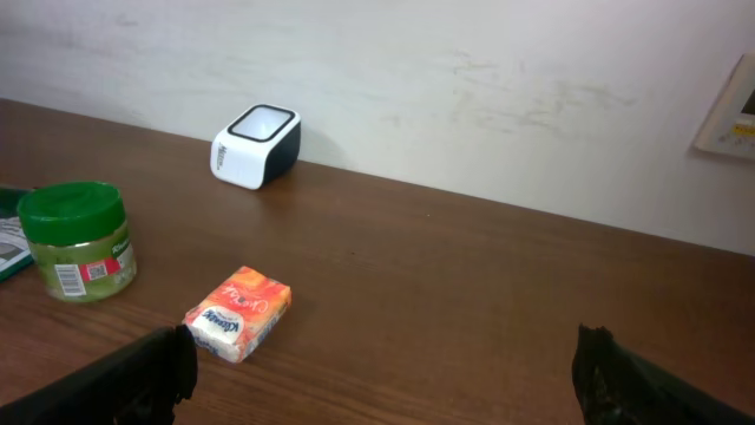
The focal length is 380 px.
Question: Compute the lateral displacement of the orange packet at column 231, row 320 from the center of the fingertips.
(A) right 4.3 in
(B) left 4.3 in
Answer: (B) left 4.3 in

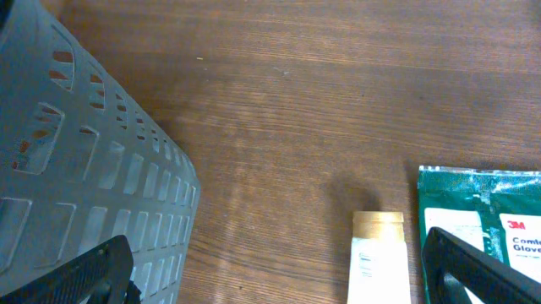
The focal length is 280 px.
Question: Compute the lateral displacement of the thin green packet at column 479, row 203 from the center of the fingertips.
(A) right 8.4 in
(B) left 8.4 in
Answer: (A) right 8.4 in

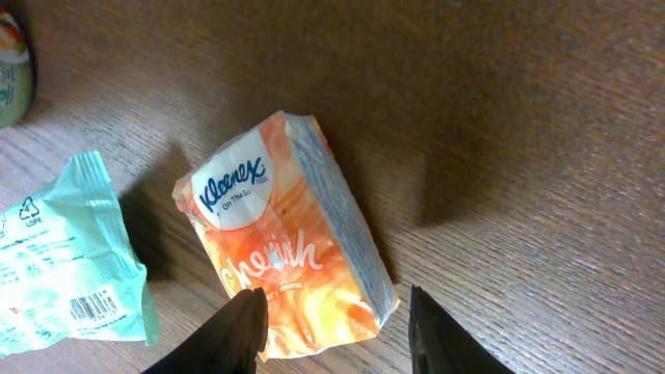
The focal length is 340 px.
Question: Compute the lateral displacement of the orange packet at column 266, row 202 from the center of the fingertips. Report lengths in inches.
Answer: left 0.7 in

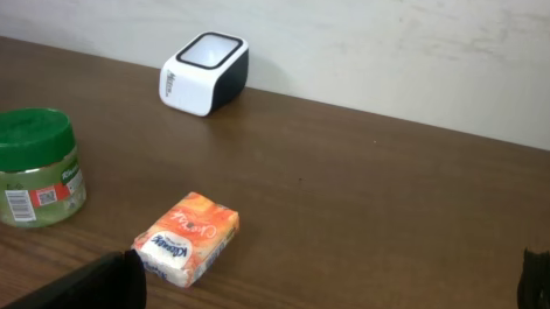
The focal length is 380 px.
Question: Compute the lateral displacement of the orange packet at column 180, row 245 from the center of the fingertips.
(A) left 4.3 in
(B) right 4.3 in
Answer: (A) left 4.3 in

